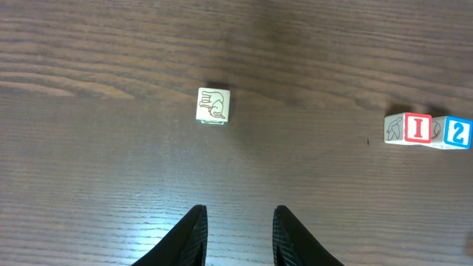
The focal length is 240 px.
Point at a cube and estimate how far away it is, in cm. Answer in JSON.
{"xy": [452, 128], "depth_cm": 23.9}
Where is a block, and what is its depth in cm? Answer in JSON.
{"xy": [214, 98], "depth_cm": 22.6}
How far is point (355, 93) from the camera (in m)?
0.27
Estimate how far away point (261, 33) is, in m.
0.27
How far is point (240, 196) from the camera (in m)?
0.25
